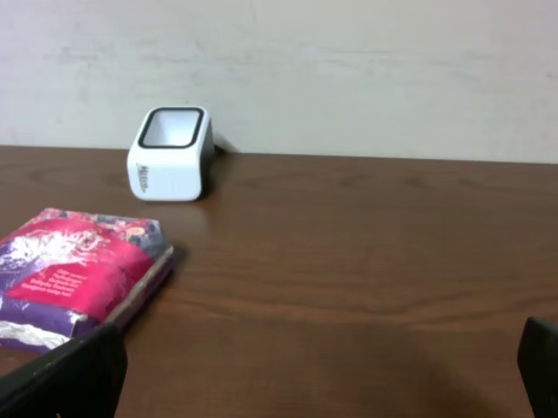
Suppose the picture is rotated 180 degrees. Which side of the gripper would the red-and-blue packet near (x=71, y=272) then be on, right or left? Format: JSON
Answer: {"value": "right"}
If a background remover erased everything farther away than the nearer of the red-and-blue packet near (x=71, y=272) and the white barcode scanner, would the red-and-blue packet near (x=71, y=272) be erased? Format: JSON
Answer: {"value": "no"}
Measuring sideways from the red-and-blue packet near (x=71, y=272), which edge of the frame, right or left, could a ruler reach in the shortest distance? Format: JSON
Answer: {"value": "left"}
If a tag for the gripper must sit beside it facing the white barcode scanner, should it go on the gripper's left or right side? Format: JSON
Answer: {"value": "left"}
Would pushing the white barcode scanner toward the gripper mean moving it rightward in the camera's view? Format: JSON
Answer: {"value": "yes"}
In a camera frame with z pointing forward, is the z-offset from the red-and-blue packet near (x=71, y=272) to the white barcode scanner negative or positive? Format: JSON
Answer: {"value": "positive"}
